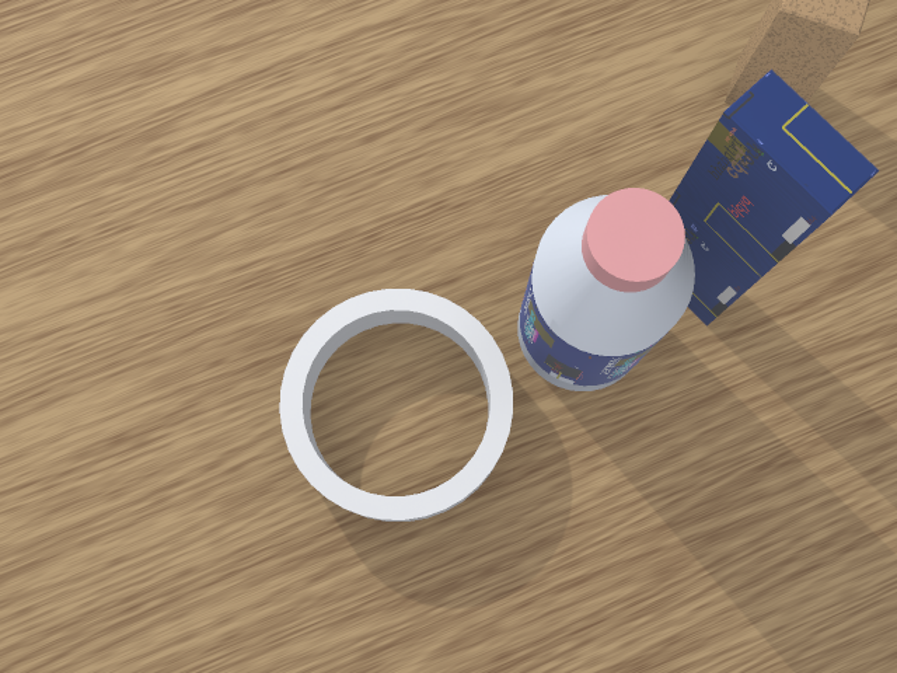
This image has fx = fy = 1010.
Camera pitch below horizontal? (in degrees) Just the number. 78
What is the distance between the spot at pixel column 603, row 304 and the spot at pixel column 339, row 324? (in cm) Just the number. 12.8
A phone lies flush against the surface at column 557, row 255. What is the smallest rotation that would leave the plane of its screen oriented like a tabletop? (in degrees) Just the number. 61
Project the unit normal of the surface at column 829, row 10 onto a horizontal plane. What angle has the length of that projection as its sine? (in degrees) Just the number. 0
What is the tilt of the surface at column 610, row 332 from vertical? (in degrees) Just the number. 29
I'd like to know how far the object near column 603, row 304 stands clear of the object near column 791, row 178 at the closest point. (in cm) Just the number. 1.3
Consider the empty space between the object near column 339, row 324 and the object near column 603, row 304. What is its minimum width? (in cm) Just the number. 1.1
